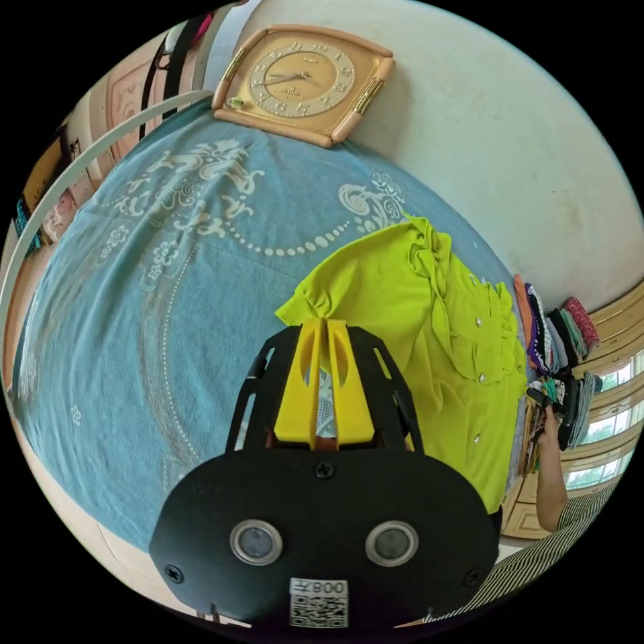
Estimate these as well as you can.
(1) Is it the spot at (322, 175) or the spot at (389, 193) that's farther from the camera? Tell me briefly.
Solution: the spot at (389, 193)
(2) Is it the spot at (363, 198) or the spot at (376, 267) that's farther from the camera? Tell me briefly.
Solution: the spot at (363, 198)
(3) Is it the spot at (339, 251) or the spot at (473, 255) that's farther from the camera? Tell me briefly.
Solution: the spot at (473, 255)
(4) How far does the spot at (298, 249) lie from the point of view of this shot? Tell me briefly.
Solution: 276 mm from the camera.
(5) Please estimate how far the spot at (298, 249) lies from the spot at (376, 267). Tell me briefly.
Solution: Somewhere around 139 mm.
